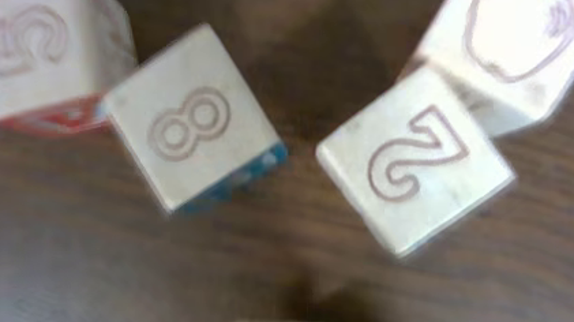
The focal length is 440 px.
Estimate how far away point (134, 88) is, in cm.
9.5
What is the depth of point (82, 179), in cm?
13.0
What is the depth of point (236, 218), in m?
0.125
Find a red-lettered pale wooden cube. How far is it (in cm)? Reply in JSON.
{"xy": [47, 30], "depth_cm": 9.7}
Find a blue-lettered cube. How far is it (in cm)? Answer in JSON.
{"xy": [198, 133], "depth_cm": 9.4}
